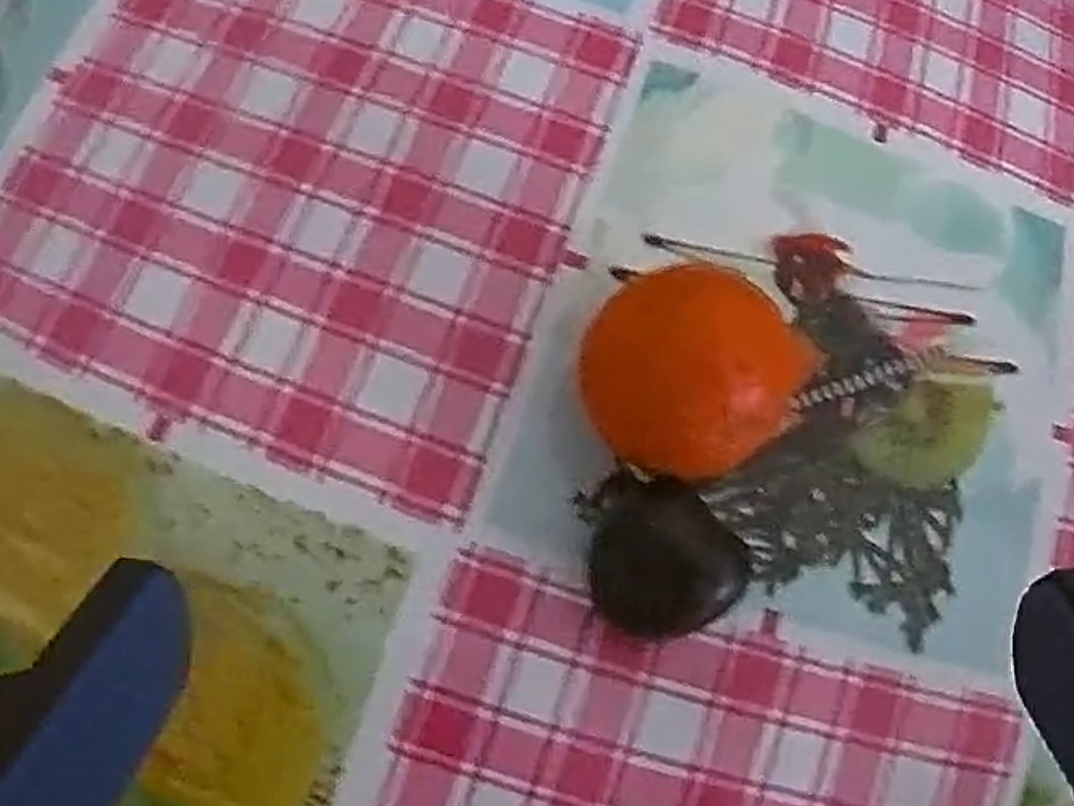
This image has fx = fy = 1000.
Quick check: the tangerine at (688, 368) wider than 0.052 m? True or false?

False

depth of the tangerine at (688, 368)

~6.6 in

